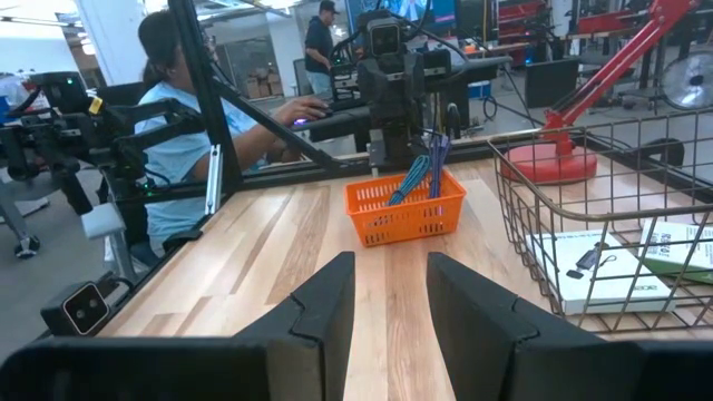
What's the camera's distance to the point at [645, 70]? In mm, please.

It's 4237 mm away.

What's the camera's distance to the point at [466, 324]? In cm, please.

Roughly 7.7 cm.

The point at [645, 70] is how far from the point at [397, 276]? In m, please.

About 5.354 m apart.

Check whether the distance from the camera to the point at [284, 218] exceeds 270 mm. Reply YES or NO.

YES.

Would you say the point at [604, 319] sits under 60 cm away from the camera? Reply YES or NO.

YES.

